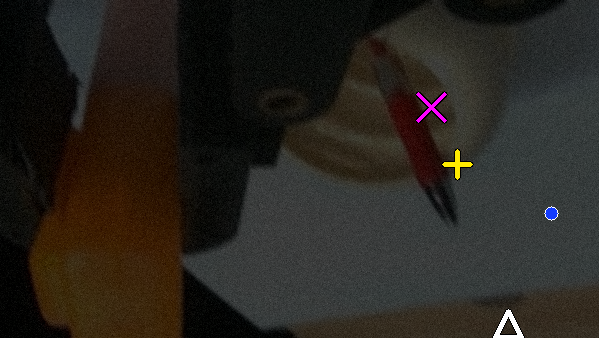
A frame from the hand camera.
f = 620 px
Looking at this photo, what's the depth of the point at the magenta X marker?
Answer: 10.5 inches.
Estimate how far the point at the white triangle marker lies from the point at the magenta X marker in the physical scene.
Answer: 12.8 inches.
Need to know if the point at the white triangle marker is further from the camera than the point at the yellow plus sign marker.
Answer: Yes.
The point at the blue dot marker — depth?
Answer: 15.6 inches.
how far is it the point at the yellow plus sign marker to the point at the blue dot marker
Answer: 6.7 inches.
